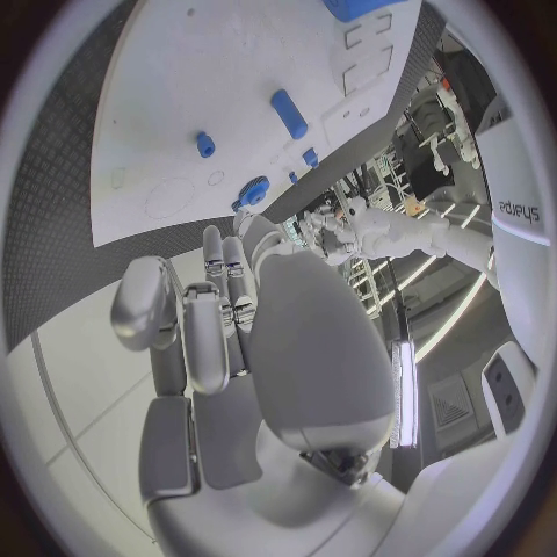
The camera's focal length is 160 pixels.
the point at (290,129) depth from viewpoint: 108 mm
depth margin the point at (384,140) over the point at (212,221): 78 mm
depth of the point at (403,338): 538 mm
